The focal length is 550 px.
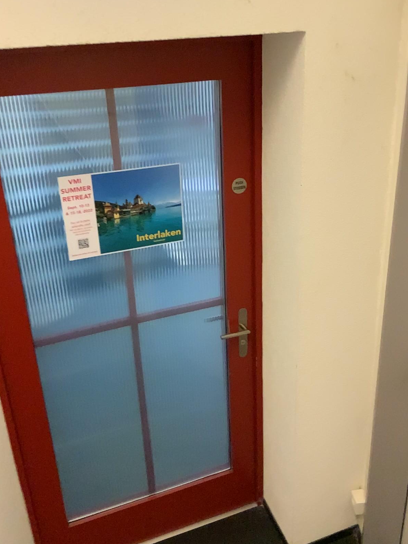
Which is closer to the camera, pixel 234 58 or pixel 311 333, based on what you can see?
pixel 234 58

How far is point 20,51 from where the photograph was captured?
156cm

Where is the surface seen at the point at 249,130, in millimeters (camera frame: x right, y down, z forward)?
(163, -504, 1928)

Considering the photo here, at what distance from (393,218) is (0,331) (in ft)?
4.49

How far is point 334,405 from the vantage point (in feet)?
7.12

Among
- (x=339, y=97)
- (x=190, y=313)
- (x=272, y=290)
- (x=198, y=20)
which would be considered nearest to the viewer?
(x=198, y=20)

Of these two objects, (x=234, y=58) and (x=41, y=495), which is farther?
(x=41, y=495)

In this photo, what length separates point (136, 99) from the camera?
175 centimetres

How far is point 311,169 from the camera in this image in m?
1.72

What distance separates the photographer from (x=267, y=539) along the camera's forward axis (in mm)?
2516

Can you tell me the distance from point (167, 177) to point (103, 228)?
29 cm

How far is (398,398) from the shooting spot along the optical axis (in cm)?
204

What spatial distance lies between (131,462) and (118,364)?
524mm

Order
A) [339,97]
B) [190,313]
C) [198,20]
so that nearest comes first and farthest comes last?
[198,20] → [339,97] → [190,313]

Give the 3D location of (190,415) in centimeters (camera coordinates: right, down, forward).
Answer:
(-6, 62, 240)

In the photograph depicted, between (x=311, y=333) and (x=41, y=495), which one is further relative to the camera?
(x=41, y=495)

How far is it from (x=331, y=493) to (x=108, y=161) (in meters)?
1.67

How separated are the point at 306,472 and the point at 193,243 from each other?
105 cm

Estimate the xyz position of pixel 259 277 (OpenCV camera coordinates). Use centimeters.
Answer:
(22, 2, 215)

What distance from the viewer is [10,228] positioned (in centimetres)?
177

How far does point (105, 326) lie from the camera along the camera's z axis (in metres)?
2.09

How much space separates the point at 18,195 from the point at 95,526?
4.91 feet

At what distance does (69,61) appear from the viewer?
5.33 feet
